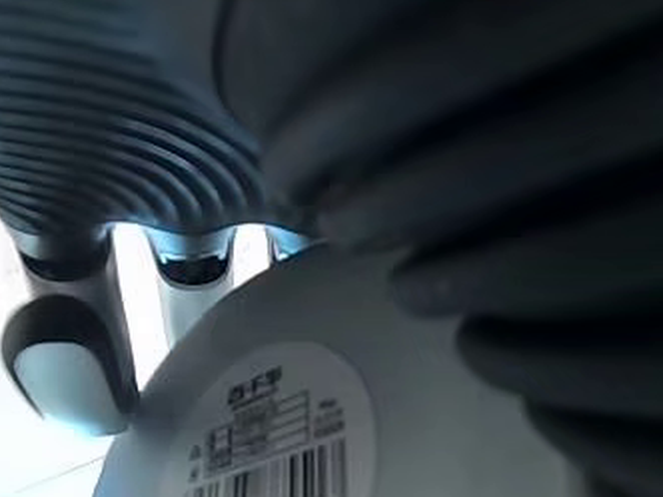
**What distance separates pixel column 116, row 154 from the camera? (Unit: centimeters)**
approximately 8 cm

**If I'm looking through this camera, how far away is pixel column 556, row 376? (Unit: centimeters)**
approximately 6 cm

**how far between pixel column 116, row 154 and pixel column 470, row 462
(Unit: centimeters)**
approximately 6 cm

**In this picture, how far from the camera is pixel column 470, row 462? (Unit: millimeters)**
approximately 65 mm

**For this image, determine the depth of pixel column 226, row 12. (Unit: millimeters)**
approximately 59 mm

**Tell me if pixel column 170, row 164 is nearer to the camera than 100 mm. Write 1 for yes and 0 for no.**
1

